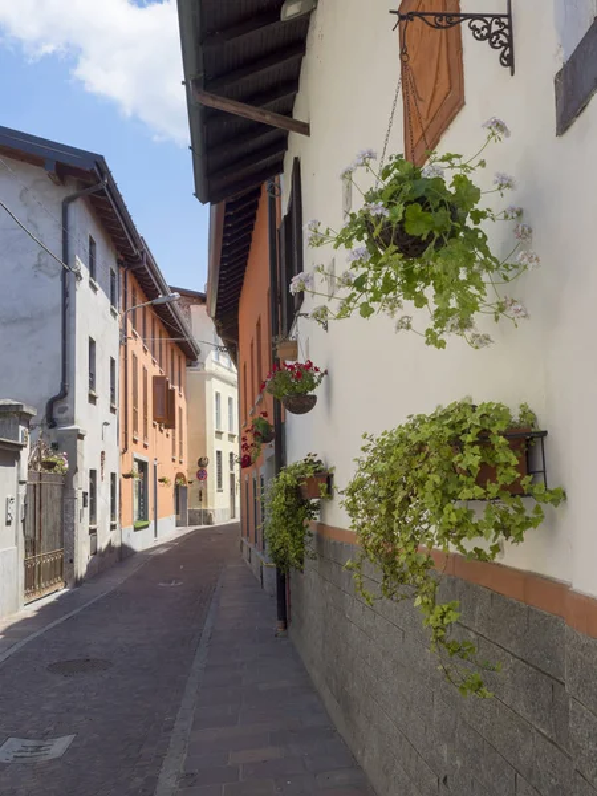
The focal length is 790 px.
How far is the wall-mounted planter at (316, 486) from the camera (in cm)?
652.0
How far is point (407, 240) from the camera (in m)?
2.551
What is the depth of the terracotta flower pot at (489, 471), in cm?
240.4
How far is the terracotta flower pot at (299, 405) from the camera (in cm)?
682.4
